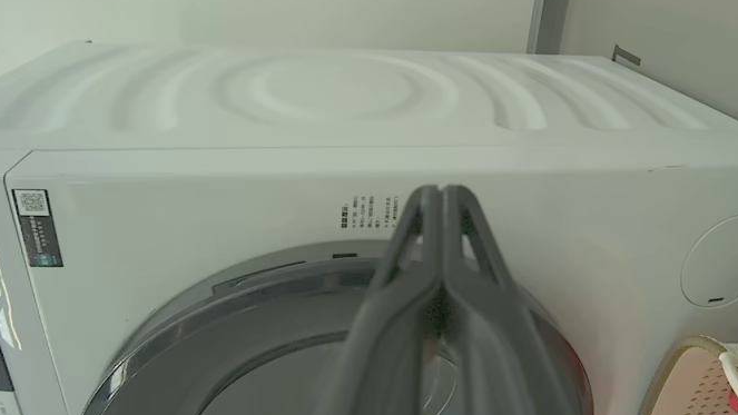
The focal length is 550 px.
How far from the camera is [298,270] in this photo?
0.437 m

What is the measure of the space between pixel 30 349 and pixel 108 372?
10.1 centimetres

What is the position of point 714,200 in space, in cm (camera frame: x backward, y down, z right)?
(-44.1, -0.6, 29.8)

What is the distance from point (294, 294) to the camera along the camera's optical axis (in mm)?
430

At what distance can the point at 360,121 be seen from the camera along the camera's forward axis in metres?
0.527

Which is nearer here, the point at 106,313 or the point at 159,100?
the point at 106,313

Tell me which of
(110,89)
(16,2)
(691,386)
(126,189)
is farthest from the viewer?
(16,2)

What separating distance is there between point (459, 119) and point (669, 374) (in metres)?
0.329

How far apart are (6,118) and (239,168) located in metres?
0.259

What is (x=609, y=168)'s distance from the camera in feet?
1.410

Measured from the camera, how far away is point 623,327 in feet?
1.625

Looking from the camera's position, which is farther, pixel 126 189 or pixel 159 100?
pixel 159 100

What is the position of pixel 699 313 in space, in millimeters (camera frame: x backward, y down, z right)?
(-490, 102, 316)

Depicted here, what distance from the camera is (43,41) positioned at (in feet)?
3.058

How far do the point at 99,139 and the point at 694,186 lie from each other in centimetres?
51.2

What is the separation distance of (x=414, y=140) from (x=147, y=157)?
0.730 ft

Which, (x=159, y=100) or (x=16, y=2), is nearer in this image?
(x=159, y=100)

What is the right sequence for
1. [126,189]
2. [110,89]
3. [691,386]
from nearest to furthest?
1. [126,189]
2. [691,386]
3. [110,89]

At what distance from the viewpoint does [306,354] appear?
487mm

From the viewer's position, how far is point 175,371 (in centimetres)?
45.8

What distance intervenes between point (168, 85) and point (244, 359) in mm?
320

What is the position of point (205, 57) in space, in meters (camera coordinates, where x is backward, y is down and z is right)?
(-0.726, -0.196, -0.212)

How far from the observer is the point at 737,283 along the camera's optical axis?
1.561 ft
